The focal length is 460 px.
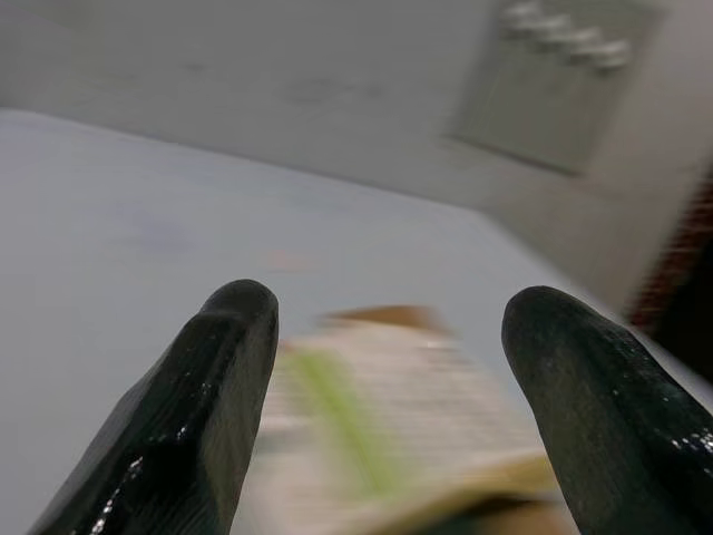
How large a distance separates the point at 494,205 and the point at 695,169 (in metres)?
0.478

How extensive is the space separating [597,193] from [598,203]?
0.082 ft

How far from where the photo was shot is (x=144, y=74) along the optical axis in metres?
0.813

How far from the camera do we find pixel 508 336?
102 millimetres

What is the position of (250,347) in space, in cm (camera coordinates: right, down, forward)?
(-1.9, 1.4, 7.8)

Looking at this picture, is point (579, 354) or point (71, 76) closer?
point (579, 354)

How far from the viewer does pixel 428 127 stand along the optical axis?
84.4 cm

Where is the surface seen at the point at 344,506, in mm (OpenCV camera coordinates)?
(-7, 101, 189)

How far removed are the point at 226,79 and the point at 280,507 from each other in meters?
0.786

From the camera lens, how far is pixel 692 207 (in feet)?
3.361

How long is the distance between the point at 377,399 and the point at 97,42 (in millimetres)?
888

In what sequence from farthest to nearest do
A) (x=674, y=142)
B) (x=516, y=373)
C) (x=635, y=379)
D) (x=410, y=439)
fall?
(x=674, y=142)
(x=410, y=439)
(x=516, y=373)
(x=635, y=379)

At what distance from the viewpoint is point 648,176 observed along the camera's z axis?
0.961 m

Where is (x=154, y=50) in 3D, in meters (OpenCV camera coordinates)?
(-0.371, -0.388, 0.807)

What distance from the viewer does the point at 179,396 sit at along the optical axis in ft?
0.198

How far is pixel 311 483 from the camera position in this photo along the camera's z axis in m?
0.196

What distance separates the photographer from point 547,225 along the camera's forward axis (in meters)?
0.962

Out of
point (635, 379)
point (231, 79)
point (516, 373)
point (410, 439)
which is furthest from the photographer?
point (231, 79)

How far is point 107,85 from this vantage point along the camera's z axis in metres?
0.818

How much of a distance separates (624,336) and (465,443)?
169mm

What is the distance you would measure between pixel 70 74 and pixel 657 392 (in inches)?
40.06

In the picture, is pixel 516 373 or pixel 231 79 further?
pixel 231 79

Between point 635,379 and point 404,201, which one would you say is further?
point 404,201
